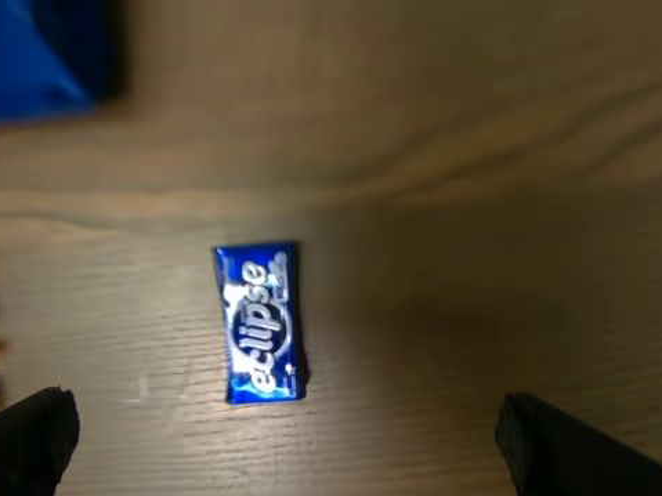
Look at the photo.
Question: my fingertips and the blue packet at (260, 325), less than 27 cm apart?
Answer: Yes.

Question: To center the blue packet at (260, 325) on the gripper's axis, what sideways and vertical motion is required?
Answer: 1.7 cm to the left, 5.9 cm down.

